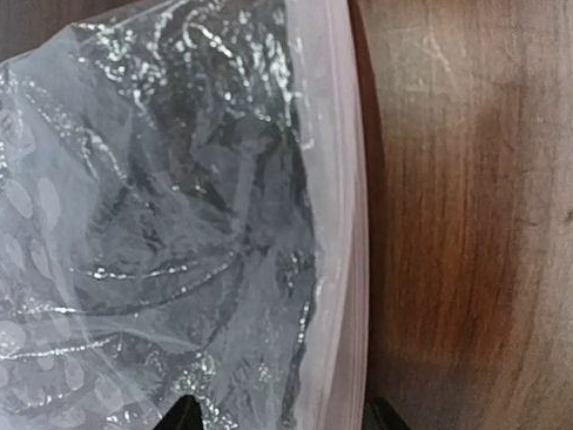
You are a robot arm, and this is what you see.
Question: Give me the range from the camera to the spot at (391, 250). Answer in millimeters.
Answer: 103mm

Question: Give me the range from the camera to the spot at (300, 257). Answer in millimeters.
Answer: 112mm

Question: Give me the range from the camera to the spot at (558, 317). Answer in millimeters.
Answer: 84mm

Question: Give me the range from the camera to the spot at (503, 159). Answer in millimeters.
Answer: 84mm

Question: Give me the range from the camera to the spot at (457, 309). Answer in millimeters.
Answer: 98mm

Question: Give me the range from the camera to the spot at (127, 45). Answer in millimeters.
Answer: 125mm

